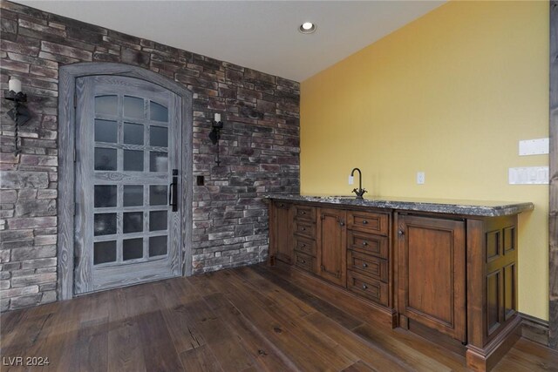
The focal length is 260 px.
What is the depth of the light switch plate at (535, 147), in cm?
182.7
